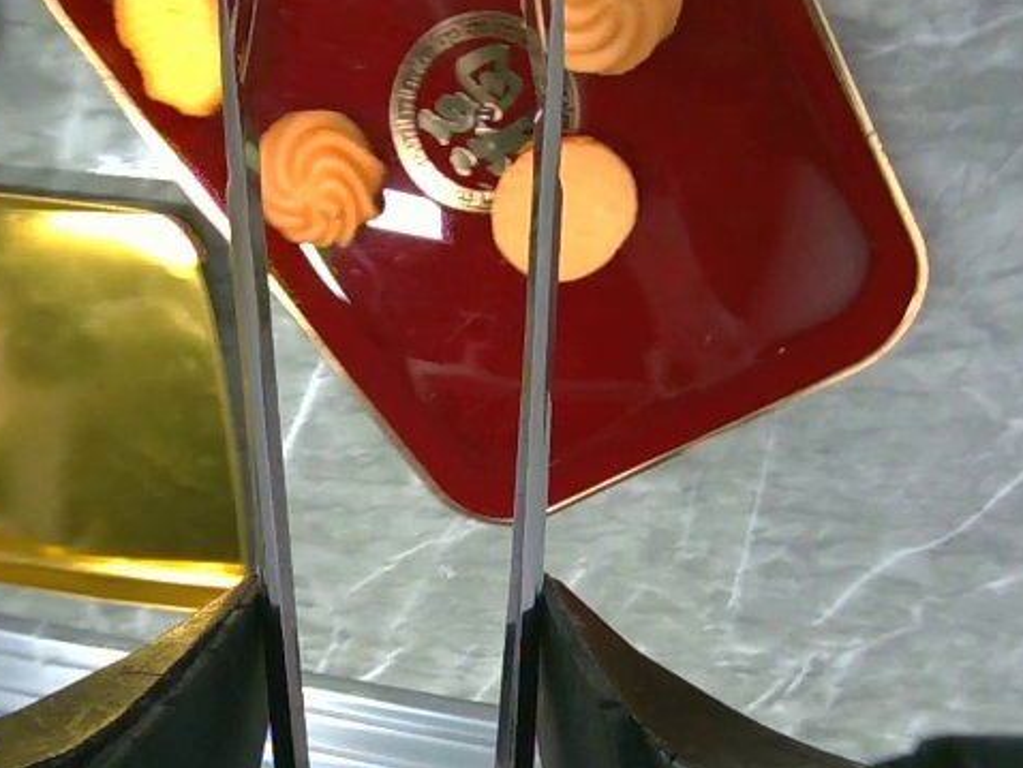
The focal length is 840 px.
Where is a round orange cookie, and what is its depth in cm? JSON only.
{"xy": [322, 174], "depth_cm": 25.3}
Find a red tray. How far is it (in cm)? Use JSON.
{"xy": [769, 270], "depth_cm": 25.6}
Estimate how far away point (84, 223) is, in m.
0.289
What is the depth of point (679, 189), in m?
0.248
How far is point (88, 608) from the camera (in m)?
0.402
